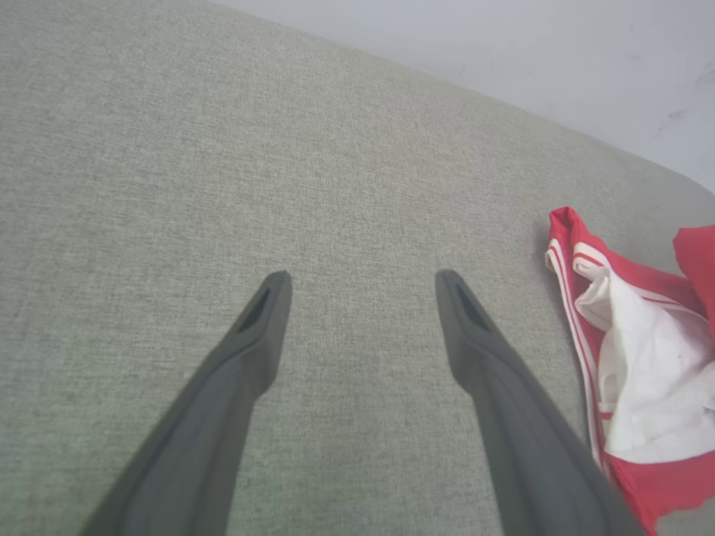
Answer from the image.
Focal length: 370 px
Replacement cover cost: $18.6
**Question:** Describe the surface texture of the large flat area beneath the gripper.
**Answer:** fine woven fabric texture

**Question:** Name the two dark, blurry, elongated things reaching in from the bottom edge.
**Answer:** gripper fingers

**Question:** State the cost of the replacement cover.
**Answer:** The replacement cover costs $18.6.

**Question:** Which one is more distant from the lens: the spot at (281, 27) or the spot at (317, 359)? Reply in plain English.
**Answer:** The spot at (281, 27) is the more distant one.

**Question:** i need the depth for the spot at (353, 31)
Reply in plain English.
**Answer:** Looks like 499mm.

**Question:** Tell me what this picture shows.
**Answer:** Two grey gripper fingers are over a grey-green fabric surface, with a crumpled red and white cloth at the right and a pale surface behind.

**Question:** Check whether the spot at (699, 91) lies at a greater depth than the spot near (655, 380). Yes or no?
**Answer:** yes

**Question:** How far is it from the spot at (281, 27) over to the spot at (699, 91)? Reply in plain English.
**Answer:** Roughly 811mm.

